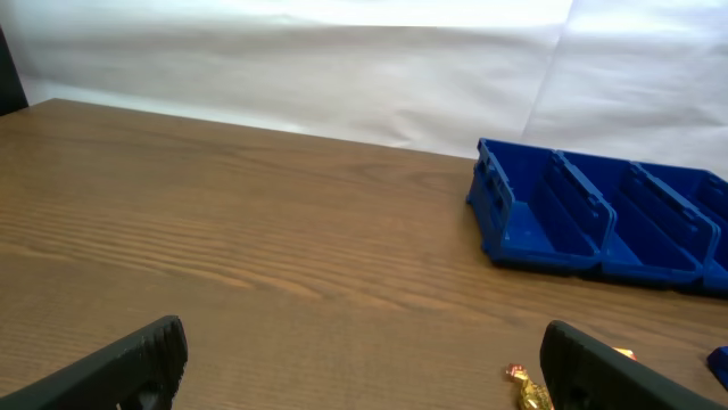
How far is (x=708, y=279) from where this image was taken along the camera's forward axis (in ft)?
1.145

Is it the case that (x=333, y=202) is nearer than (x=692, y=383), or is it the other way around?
(x=692, y=383)

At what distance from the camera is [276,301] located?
30.8 cm

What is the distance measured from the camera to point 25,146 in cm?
46.9

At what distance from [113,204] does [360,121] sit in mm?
346

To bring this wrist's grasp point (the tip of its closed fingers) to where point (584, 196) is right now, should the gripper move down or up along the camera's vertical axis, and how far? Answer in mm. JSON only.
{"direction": "up", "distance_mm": 45}

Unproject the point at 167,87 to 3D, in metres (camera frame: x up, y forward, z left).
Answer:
(0.189, 0.582, 0.299)

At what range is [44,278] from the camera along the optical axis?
29.8 centimetres

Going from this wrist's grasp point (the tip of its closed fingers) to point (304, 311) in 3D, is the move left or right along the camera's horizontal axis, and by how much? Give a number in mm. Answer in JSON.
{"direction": "left", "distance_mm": 43}

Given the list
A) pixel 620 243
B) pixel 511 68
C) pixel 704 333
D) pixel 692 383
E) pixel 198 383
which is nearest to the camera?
pixel 198 383

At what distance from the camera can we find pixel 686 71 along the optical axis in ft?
1.605

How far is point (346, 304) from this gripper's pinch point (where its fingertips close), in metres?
0.224

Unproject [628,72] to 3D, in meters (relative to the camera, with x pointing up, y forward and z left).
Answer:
(0.182, 0.496, -0.370)

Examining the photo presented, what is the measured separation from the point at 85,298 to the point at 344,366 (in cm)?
20.8

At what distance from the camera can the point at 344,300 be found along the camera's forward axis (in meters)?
0.319

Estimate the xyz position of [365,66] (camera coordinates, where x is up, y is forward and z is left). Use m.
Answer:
(0.200, 0.529, -0.014)

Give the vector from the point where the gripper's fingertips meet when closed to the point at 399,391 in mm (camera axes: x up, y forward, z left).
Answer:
(-93, 159, -30)

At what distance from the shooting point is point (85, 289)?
0.293 meters

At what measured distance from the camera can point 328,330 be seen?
290 mm

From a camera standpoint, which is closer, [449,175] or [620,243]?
[620,243]

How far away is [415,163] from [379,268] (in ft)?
0.822

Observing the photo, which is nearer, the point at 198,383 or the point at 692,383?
the point at 198,383

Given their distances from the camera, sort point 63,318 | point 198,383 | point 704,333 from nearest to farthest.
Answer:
point 198,383 < point 63,318 < point 704,333

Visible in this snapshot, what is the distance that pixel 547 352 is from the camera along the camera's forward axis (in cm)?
8.9

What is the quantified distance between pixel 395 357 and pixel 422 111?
1.254 feet

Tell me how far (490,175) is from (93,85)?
627 mm

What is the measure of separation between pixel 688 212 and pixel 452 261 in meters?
0.233
